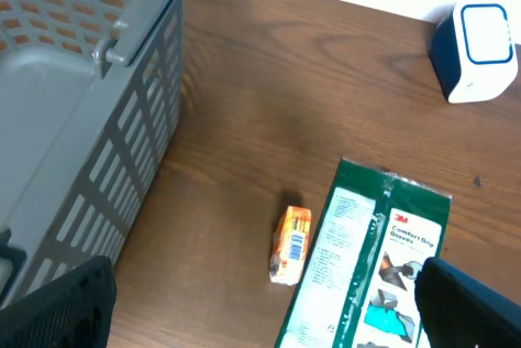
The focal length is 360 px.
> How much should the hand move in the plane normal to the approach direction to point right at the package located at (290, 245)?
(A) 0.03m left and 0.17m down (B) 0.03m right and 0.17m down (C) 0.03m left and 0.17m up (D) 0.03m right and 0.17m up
B
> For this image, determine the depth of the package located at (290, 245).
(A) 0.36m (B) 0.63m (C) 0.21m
A
